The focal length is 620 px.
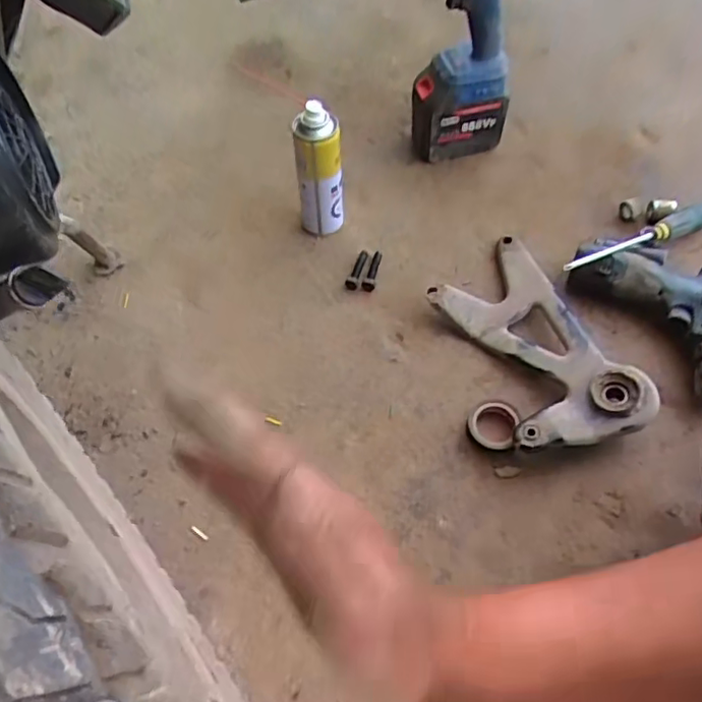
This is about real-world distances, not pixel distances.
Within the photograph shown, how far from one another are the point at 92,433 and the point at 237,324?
19.6cm

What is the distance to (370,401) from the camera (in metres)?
0.665

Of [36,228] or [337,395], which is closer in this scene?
[36,228]

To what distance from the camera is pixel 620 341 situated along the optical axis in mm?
697

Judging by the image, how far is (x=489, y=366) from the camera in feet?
2.224

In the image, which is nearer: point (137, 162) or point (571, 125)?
point (137, 162)

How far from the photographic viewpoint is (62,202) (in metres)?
0.863

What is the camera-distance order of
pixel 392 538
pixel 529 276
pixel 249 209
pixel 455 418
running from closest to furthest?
pixel 392 538 < pixel 455 418 < pixel 529 276 < pixel 249 209

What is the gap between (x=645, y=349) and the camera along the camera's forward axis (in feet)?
2.223

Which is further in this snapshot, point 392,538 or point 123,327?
point 123,327

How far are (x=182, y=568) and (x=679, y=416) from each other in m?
0.520

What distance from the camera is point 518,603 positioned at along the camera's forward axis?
0.293 m

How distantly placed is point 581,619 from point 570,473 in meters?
0.331

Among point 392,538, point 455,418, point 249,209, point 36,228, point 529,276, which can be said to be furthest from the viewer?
point 249,209

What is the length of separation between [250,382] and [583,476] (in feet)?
1.160

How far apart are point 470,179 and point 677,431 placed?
1.424 ft

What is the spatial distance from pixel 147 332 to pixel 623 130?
0.821m

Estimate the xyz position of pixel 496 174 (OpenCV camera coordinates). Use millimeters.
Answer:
(213, -257, 905)

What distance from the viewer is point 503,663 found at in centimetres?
27.0

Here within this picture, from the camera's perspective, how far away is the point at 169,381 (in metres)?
0.674

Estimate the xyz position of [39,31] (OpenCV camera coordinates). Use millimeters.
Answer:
(-526, -540, 1048)

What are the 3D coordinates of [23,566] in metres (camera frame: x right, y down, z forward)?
(-0.092, 0.060, 0.175)

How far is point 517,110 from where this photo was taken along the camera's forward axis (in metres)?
0.856
